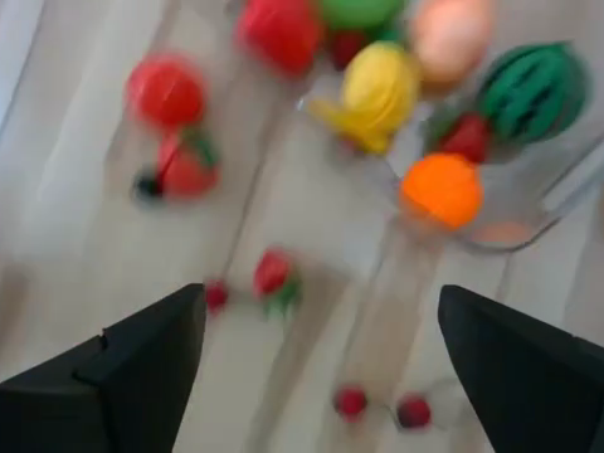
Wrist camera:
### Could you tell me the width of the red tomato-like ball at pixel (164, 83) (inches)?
2.0in

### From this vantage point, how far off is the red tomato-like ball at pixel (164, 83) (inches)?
10.9in

